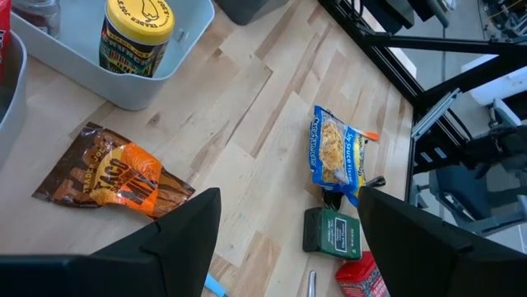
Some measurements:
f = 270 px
State whether the light grey bin located at column 13, row 107 appears left or right of the gripper.

Left

Quick one: lateral offset from the jaws to the small round spice jar located at column 140, row 20?

Left: 10.6 cm

Along the line the hand is pointing, how far ahead of the fingertips does the light grey bin located at column 13, row 107 lie?

9.1 cm

In this wrist-cam shot, should you move up or down to point straight at the light grey bin located at column 13, row 107?

Up

